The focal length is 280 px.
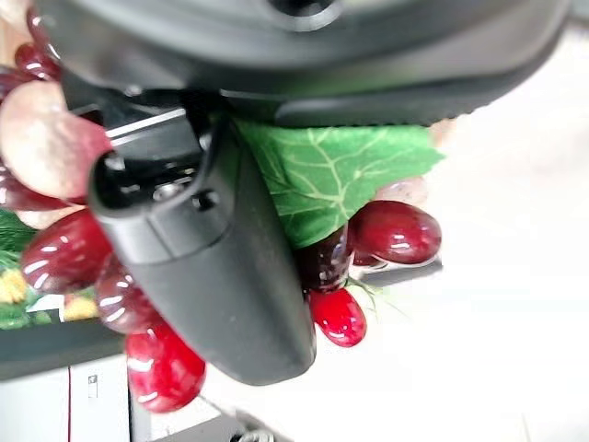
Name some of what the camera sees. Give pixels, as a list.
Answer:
- red grapes (55,259)
- green leaf (340,169)

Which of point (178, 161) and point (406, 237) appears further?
point (406, 237)

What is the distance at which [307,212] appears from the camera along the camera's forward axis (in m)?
0.077

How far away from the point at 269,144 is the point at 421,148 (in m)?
0.035

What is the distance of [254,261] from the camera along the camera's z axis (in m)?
0.062

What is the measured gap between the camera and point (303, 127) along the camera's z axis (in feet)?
0.202

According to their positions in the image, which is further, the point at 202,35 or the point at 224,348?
the point at 224,348

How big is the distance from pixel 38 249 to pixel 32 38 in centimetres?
6.1

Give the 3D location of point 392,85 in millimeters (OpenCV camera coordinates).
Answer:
(17, -25, 49)

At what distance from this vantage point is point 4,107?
2.73 inches

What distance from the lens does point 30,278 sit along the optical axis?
8.2cm

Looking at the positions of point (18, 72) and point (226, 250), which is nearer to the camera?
point (226, 250)

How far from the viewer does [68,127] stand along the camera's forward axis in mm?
70

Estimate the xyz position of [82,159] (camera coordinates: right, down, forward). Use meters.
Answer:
(-0.056, -0.018, 0.073)

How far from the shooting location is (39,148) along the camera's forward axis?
70mm

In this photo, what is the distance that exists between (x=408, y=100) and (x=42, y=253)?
104mm

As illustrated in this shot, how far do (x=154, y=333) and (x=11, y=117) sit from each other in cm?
6.8

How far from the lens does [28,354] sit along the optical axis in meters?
0.207
